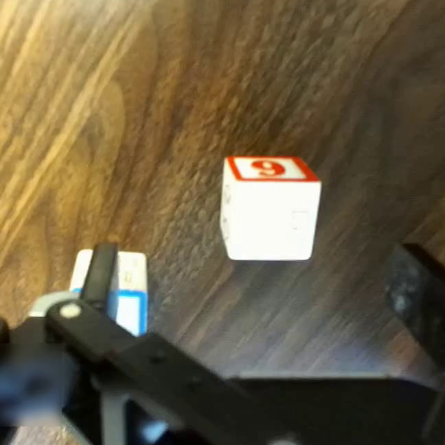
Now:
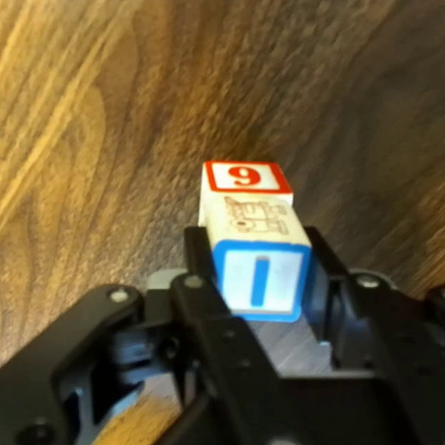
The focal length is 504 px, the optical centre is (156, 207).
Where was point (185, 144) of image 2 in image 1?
[206, 139]
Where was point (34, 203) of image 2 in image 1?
[52, 203]
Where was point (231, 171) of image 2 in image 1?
[254, 164]
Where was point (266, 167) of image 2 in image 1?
[290, 160]
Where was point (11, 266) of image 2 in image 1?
[27, 270]
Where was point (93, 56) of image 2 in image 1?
[113, 50]
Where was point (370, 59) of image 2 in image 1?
[391, 48]
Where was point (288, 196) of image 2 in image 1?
[316, 184]
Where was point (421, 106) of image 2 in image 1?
[443, 96]
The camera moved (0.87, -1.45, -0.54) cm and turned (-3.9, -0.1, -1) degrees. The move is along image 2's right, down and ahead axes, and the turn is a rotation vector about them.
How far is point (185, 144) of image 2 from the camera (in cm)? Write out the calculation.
In image 1: (206, 139)
Lens distortion: small
Without the rotation = (206, 139) rotated by (3.9, 0.1, 1) degrees = (209, 105)
Disparity in y = 105 - 144 = -39 px
Pixels from centre = 105 - 207 = -102 px
Depth = (focal length * move down - pixels from centre * move ahead) / disparity = (504 * (-1.45) - (-102) * (-0.54)) / (-39) = (-730.8 - 55.08) / (-39) = -785.88 / (-39) = 20.2 cm
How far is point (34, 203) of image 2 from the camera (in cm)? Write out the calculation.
In image 1: (52, 203)
Lens distortion: small
Without the rotation = (52, 203) rotated by (3.9, 0.1, 1) degrees = (53, 167)
Disparity in y = 167 - 203 = -36 px
Pixels from centre = 167 - 207 = -40 px
Depth = (focal length * move down - pixels from centre * move ahead) / disparity = (504 * (-1.45) - (-40) * (-0.54)) / (-36) = (-730.8 - 21.6) / (-36) = -752.4 / (-36) = 20.9 cm
